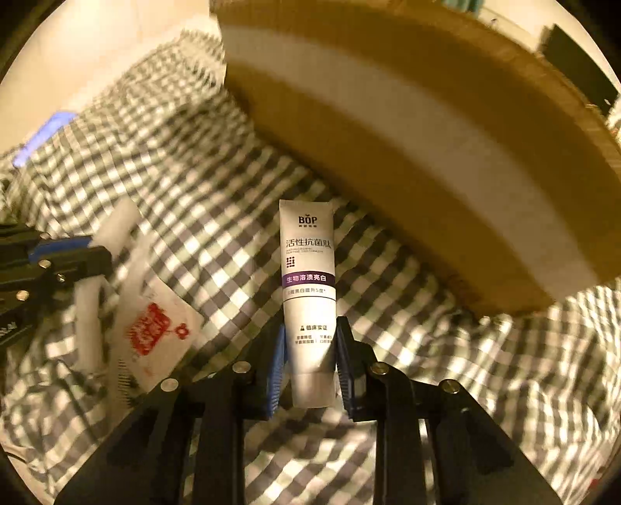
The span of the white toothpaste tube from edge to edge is 0.03 m.
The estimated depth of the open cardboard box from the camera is 0.08 m.
